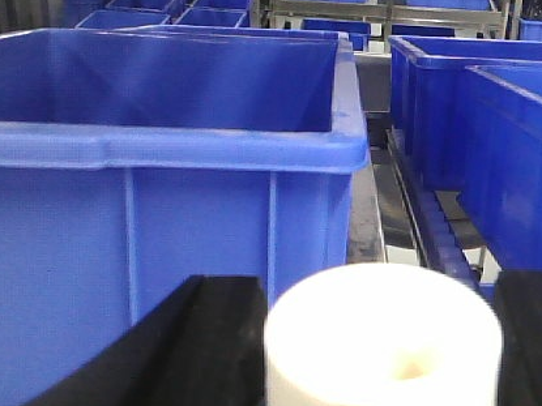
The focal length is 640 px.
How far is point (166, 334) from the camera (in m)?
0.091
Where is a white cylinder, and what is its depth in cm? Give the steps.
Pixel: (383, 351)
Opposite edges: (267, 368), (498, 368)
Apparent size = 498 - 267 = 231 px
Actual size ≈ 3.1 cm
Depth = focal length * actual size / apparent size = 640 * 3.1 / 231 = 8.6 cm
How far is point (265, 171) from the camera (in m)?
0.300
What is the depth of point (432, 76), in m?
0.769
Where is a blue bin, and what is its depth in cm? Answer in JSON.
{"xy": [136, 165], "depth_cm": 28.9}
